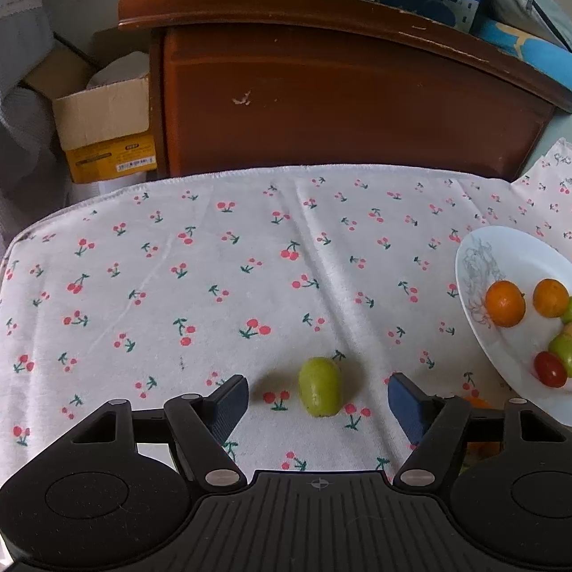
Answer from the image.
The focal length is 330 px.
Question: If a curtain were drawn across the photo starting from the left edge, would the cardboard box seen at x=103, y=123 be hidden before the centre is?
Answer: yes

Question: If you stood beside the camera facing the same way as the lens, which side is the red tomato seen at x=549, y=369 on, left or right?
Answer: right

